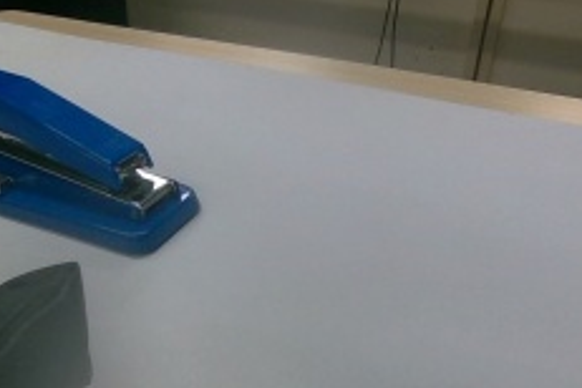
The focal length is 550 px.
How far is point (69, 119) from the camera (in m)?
0.252
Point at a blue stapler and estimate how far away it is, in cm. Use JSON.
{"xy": [54, 170], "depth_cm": 25.9}
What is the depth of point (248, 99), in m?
0.380
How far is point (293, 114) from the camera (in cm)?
36.0
